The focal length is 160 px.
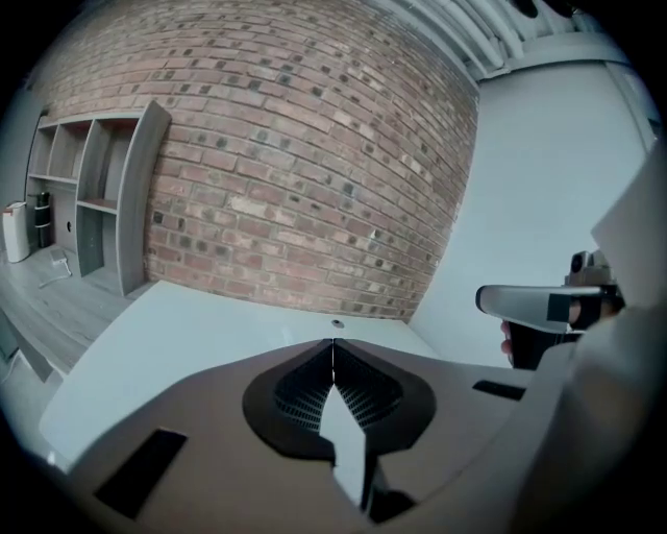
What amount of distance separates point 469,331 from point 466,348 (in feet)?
0.310

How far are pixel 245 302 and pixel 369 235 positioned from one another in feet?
1.827

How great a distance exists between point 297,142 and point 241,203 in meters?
0.270

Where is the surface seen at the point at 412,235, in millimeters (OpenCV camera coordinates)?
(380, -148, 703)

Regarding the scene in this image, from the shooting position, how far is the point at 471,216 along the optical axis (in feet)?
2.315

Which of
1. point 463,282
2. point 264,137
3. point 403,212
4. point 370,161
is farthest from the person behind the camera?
point 463,282

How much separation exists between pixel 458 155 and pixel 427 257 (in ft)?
2.023

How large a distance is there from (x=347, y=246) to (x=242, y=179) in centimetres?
43.9

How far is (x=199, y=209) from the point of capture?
0.402 meters

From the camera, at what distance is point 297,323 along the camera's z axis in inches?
22.23

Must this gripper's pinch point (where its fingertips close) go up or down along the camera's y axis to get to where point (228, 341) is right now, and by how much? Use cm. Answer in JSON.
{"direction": "down", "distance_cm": 16.3}

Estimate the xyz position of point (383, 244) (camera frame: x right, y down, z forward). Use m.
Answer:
(0.219, -0.094, 0.666)

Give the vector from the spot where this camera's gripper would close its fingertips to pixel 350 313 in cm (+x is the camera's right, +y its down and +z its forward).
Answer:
(7.9, 17.8, 63.6)

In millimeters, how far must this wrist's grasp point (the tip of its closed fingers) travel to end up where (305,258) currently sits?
488

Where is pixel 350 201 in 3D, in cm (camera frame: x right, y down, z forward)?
(6.6, -23.7, 55.6)

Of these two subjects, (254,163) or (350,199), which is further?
(350,199)

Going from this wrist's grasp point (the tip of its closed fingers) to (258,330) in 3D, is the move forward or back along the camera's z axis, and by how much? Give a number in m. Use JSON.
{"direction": "forward", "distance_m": 0.354}

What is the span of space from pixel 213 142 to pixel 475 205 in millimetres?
1234

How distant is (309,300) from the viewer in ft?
2.122

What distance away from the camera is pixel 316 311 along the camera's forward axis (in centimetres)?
67.7

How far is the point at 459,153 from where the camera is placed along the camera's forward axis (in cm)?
63.6

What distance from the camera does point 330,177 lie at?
50.3cm

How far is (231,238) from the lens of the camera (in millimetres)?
469

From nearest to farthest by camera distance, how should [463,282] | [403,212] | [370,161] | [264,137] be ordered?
1. [264,137]
2. [370,161]
3. [403,212]
4. [463,282]

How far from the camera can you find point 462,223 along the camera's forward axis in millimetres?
751

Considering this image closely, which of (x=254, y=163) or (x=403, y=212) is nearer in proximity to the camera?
(x=254, y=163)
